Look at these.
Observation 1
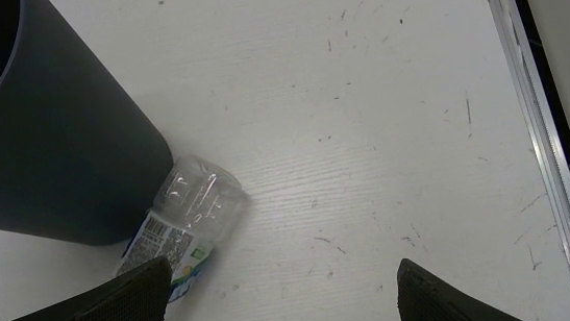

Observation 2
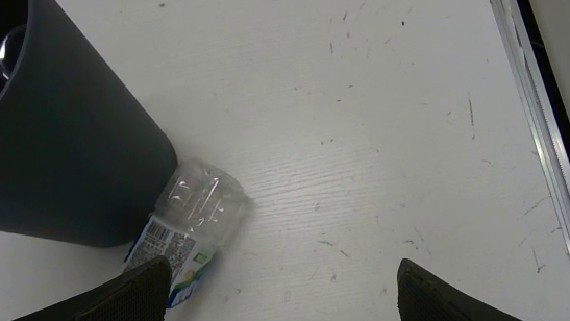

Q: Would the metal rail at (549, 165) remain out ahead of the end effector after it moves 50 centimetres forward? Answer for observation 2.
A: Nope.
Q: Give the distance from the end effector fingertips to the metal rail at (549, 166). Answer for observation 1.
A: 38.9 centimetres.
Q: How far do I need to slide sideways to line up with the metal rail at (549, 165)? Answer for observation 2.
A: 26.4 centimetres right.
